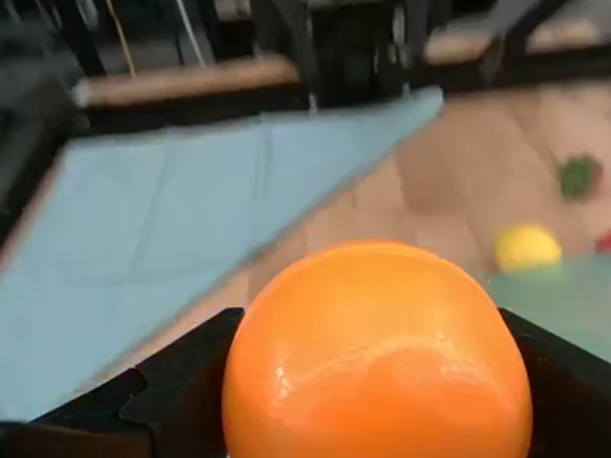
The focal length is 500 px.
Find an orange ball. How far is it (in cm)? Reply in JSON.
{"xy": [375, 391], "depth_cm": 6.9}
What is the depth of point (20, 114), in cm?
258.5
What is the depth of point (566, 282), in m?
0.301
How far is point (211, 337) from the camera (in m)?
0.088
